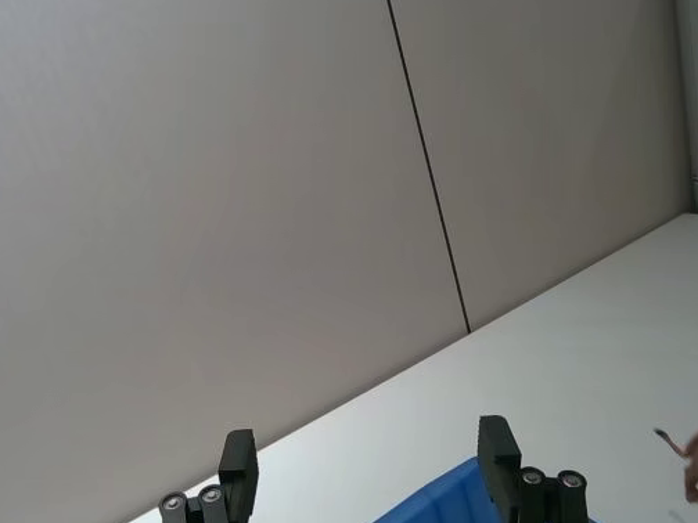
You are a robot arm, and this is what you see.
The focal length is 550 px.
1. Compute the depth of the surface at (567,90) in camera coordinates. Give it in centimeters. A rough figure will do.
70 cm, roughly.
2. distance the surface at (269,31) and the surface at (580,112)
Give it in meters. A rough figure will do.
Approximately 0.43 m.
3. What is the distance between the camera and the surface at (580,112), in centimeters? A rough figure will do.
It's about 72 cm away.
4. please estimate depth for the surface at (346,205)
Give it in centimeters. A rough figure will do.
That's 58 cm.
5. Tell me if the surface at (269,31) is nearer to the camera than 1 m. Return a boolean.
True
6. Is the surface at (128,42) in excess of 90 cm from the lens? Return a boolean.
False
